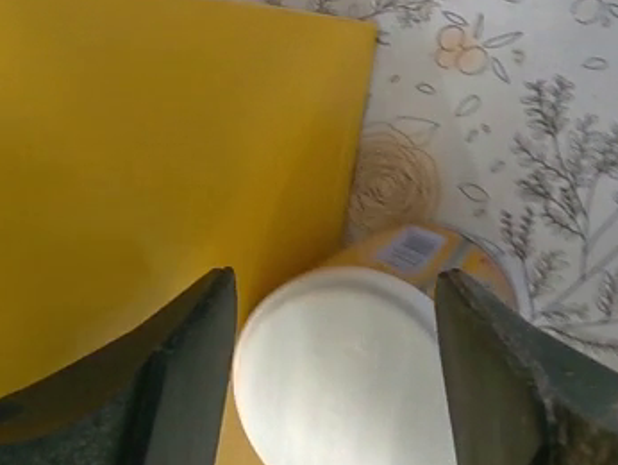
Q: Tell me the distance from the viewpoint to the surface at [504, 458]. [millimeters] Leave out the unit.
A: 90
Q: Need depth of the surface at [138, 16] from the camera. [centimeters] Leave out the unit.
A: 11.8
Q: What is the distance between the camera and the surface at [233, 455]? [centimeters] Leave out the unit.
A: 20.8
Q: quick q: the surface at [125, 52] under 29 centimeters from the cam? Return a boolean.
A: true
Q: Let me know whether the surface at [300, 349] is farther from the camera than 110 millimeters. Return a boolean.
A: true
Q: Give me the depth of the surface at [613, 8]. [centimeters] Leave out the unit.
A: 19.5
